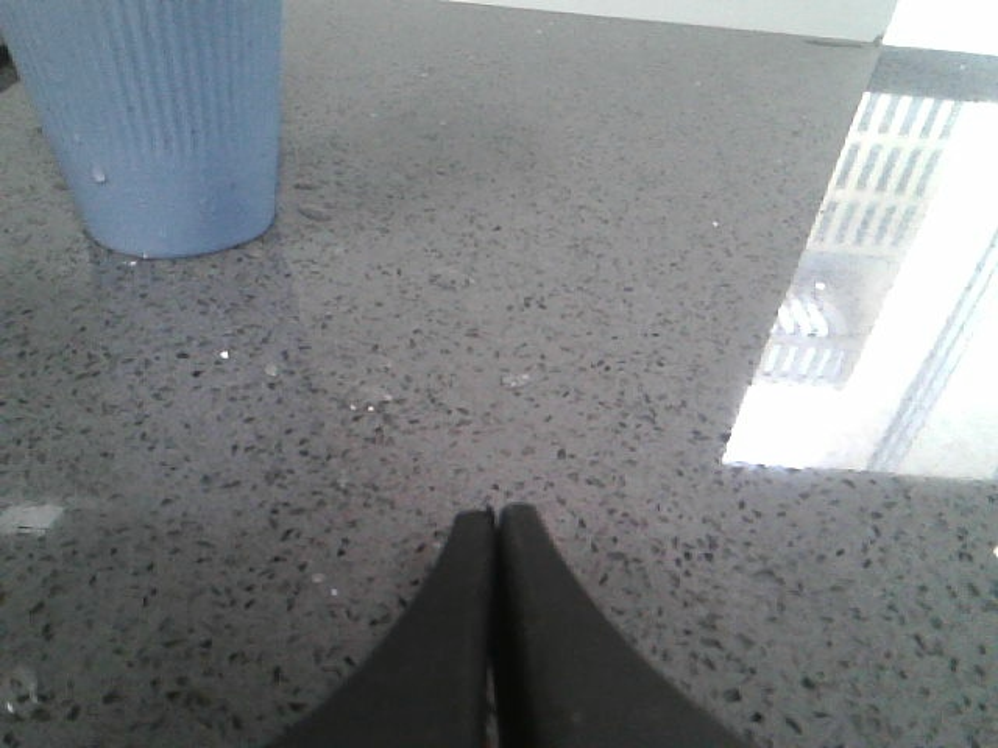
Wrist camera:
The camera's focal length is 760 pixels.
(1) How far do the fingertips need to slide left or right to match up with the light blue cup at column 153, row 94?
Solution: left 0.087 metres
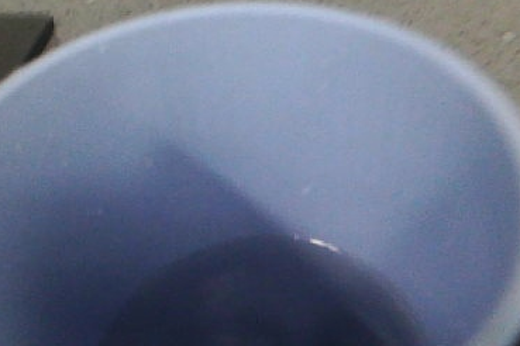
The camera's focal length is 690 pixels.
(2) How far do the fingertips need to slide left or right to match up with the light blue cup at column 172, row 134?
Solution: left 0.013 metres
